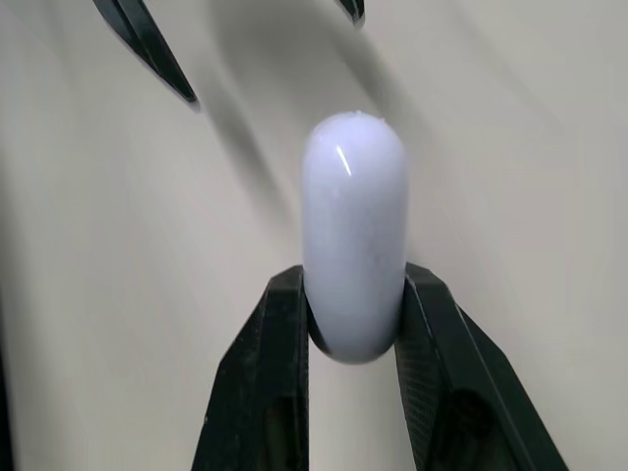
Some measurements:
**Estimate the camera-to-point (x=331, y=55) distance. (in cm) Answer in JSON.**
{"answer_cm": 23.4}

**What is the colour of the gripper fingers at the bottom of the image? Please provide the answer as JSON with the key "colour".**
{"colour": "black"}

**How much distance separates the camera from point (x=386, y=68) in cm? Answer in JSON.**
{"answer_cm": 22.9}

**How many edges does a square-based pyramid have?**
Eight edges

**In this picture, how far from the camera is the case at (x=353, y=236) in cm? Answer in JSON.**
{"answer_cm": 6.9}

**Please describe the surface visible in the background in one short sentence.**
The background is a plain, pale surface with soft shadows.

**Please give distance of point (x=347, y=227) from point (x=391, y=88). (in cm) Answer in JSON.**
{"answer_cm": 18.1}

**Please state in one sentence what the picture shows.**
The picture shows a glossy white object with rounded ends positioned between two dark gripper fingers, against a plain pale background.

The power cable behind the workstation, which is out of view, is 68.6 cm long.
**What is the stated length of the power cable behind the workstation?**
68.6 cm

